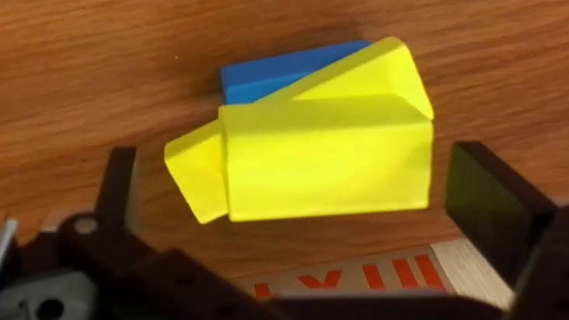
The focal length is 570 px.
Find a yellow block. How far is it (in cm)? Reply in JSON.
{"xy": [328, 156], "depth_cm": 16.7}
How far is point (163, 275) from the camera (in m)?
0.091
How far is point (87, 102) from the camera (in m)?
0.240
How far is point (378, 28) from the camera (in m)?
0.230
